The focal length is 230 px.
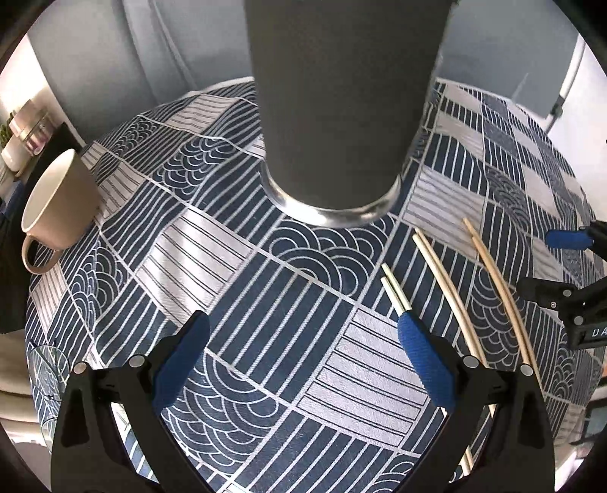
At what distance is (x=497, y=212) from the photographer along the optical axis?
0.555ft

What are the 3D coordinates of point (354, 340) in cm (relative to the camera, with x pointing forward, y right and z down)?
(13.0, 3.1, 5.6)

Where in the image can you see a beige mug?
[57, 204]

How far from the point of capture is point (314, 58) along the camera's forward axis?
70 millimetres

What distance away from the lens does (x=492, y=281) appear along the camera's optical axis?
5.56 inches

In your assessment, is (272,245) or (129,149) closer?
(272,245)

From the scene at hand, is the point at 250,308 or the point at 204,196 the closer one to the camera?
the point at 250,308

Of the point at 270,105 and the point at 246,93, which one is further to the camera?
the point at 246,93

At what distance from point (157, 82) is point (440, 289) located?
422 millimetres

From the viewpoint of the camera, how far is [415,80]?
0.247ft

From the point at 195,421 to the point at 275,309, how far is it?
9.5 cm

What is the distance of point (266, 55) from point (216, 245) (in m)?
0.126

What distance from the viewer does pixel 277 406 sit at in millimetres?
113

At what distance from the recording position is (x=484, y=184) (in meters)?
0.184

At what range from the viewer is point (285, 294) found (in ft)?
0.471

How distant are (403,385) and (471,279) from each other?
0.094 m

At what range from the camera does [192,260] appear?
0.154 m

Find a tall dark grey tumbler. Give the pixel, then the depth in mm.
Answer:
(337,110), 91 mm

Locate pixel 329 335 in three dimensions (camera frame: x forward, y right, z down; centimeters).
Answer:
(13.2, 1.7, 5.3)

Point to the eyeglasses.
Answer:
(49, 379)
